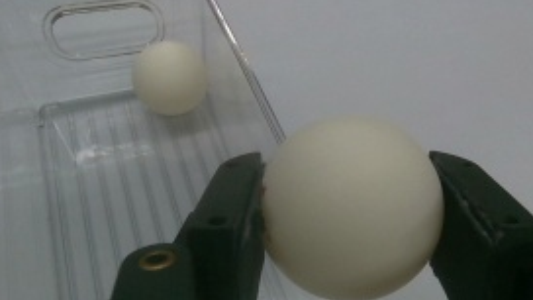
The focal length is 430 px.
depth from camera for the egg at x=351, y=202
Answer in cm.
The distance from the camera to the egg at x=351, y=202 is 7.2 cm.
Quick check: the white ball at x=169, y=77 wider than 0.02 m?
yes
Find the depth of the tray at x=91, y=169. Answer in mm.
The tray at x=91, y=169 sits 222 mm from the camera.
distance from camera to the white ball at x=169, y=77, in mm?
Along the camera's viewing axis, the white ball at x=169, y=77 is 222 mm out.
